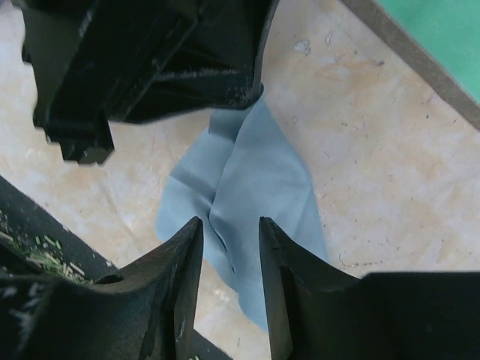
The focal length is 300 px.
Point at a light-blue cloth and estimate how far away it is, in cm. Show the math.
Location: (242, 174)
Edges: (206, 258), (297, 155)
Span in the image = √((297 - 206)² + (258 - 155)²) = 137 px
Physical span ≈ 8.0 cm
Depth = focal length × physical span / span in the image = 300 × 8.0 / 137 = 17.5 cm
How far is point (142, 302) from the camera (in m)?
0.052
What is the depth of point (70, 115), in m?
0.066
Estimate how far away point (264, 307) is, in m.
0.179
